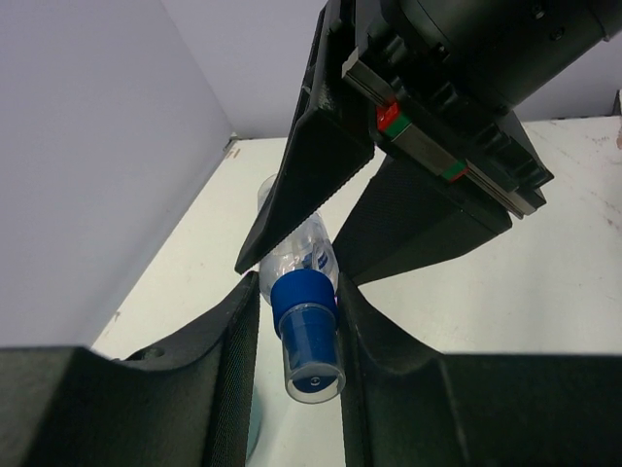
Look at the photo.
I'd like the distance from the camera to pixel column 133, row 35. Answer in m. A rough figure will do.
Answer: Approximately 0.66 meters.
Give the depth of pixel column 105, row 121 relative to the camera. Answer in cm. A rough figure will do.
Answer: Approximately 63 centimeters.
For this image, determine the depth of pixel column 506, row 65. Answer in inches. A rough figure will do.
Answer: Approximately 4 inches.
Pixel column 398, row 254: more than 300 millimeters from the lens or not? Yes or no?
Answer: No.
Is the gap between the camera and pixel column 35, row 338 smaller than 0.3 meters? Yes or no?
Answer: No.
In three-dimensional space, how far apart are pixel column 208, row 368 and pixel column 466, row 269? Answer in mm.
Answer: Approximately 433 millimeters.
